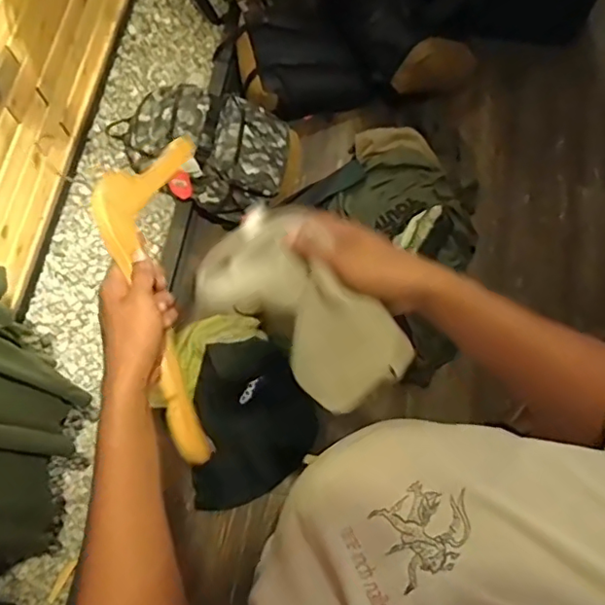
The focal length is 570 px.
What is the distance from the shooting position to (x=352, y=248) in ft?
1.69

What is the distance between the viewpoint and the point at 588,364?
1.573ft

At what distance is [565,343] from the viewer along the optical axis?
485mm

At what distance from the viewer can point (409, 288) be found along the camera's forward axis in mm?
511

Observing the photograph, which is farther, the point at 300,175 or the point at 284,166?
the point at 300,175

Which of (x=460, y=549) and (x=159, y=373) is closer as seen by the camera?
(x=460, y=549)

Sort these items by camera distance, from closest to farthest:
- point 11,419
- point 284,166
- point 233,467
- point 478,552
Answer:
1. point 478,552
2. point 11,419
3. point 233,467
4. point 284,166

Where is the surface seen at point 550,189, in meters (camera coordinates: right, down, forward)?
(0.767, -0.351, 1.761)

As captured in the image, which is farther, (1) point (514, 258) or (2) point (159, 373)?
(1) point (514, 258)

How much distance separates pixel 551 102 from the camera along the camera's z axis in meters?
1.79

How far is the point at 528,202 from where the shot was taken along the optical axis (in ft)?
5.62

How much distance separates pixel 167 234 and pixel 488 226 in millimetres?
950

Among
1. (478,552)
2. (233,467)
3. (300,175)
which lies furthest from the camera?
(300,175)

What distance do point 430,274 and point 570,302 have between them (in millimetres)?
1327

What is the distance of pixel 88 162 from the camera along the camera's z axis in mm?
1674

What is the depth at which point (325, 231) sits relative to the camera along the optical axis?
0.53 metres

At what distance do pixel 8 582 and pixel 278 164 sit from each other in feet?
4.05

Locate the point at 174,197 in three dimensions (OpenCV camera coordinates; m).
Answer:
(-0.370, -0.303, 1.645)

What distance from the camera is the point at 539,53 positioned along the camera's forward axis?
1.74m

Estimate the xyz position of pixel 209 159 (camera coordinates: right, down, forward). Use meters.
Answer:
(-0.243, -0.375, 1.485)

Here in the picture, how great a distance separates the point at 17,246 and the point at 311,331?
1180mm

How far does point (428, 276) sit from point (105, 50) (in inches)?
61.92

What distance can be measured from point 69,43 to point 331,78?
0.81 metres
